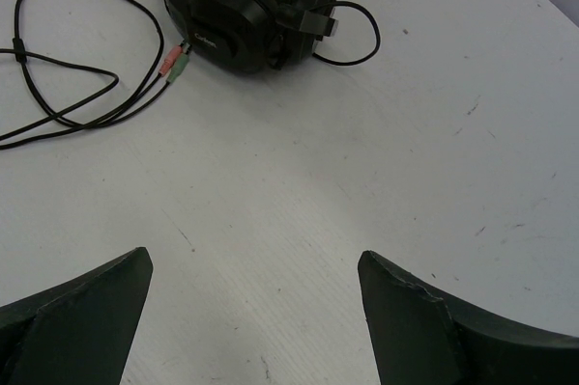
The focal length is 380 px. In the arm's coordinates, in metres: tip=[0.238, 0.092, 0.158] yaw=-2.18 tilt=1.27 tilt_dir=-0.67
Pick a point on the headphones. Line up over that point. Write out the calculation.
Headphones: pixel (241, 19)
Spot straight below the gripper: (222, 310)
Error right in the picture ≈ -0.005 m (as if seen from straight overhead; perspective puts the point's pixel right of the landing spot)
Error up in the picture ≈ 0.205 m
Picture right, in the arm's axes = (cos(yaw), sin(yaw)) = (cos(-2.18), sin(-2.18)) = (-0.572, -0.820)
Picture up, in the arm's axes = (-sin(yaw), cos(yaw)) = (0.820, -0.572)
Move = error right × picture right + error up × picture up = -0.005 × (-0.572, -0.820) + 0.205 × (0.820, -0.572) = (0.171, -0.113) m
New position = tip + move = (0.238, 0.092) + (0.171, -0.113) = (0.409, -0.021) m
Distance to move = √(0.171² + (-0.113)²) = 0.205 m
Lined up to begin with (within 0.02 m)? 0.205 ≥ 0.02, so no
